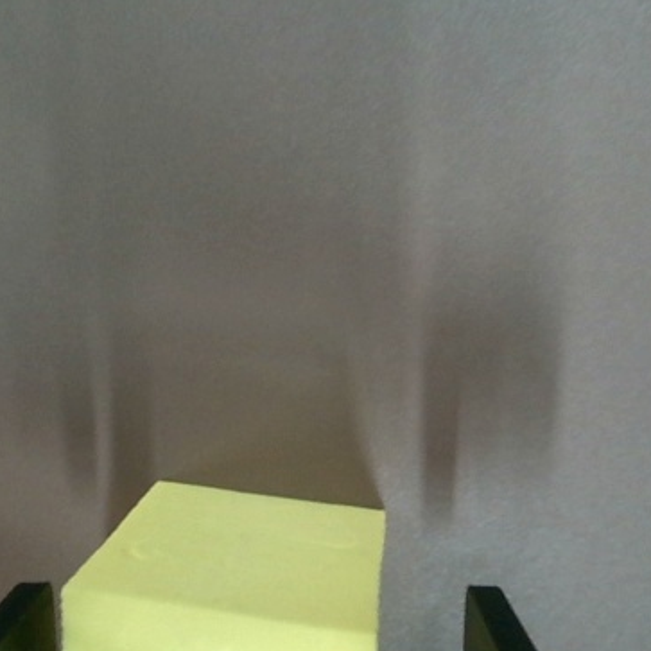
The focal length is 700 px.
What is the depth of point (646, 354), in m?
0.168
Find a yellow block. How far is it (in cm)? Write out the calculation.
Location: (219, 623)
Edges: (64, 632), (376, 642)
Size in the image = sqrt((376 - 64)**2 + (642 - 632)**2) = 312 px
Physical size ~ 5.7 cm
Distance = focal length * physical size / size in the image = 700 * 5.7 / 312 = 12.8 cm
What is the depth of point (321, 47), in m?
0.164
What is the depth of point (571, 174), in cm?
16.2
